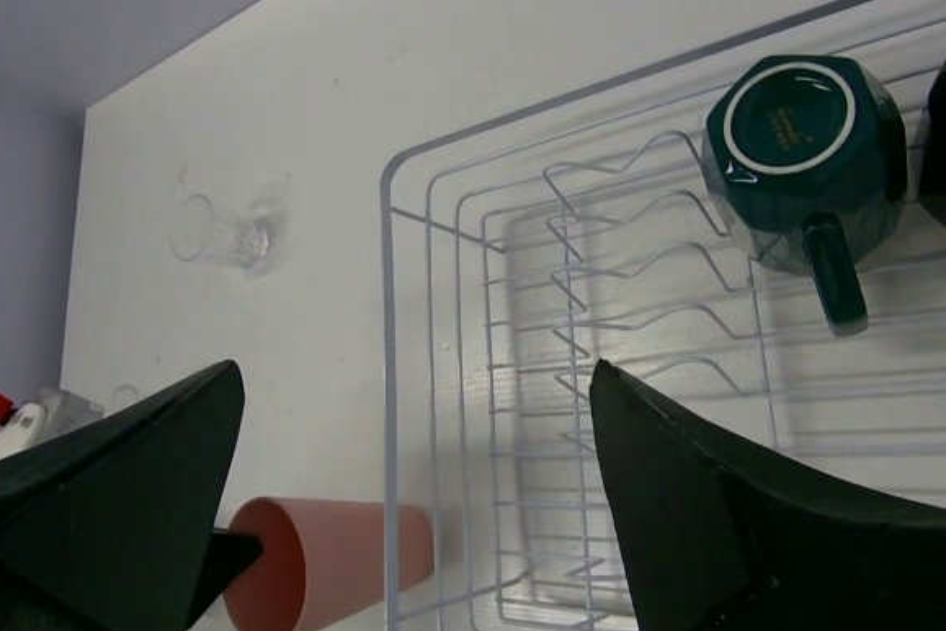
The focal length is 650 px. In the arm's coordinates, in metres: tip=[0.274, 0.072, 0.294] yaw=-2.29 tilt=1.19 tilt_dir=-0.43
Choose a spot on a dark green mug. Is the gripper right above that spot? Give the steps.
Dark green mug: pixel (806, 136)
Spot straight below the gripper: (717, 416)
Gap right in the image ≈ 0.073 m
Gap up in the image ≈ 0.101 m
Image right, in the arm's axes = (cos(yaw), sin(yaw)) = (cos(-2.29), sin(-2.29)) = (-0.659, -0.752)
Image up, in the arm's axes = (-sin(yaw), cos(yaw)) = (0.752, -0.659)
Move = gap right × image right + gap up × image up = 0.073 × (-0.659, -0.752) + 0.101 × (0.752, -0.659) = (0.028, -0.121) m
Target = tip + move = (0.274, 0.072) + (0.028, -0.121) = (0.302, -0.049) m
Distance to move = √(0.028² + (-0.121)²) = 0.124 m
Lined up (within 0.02 m)? 0.124 ≥ 0.02, so no
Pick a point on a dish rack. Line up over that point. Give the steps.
Dish rack: pixel (556, 239)
Spot straight below the gripper: (717, 416)
Gap right in the image ≈ -0.096 m
Gap up in the image ≈ 0.125 m
Image right, in the arm's axes = (cos(yaw), sin(yaw)) = (cos(-2.29), sin(-2.29)) = (-0.659, -0.752)
Image up, in the arm's axes = (-sin(yaw), cos(yaw)) = (0.752, -0.659)
Move = gap right × image right + gap up × image up = -0.096 × (-0.659, -0.752) + 0.125 × (0.752, -0.659) = (0.157, -0.010) m
Target = tip + move = (0.274, 0.072) + (0.157, -0.010) = (0.431, 0.062) m
Distance to move = √(0.157² + (-0.010)²) = 0.157 m
Lined up before moving (within 0.02 m)? 0.157 ≥ 0.02, so no
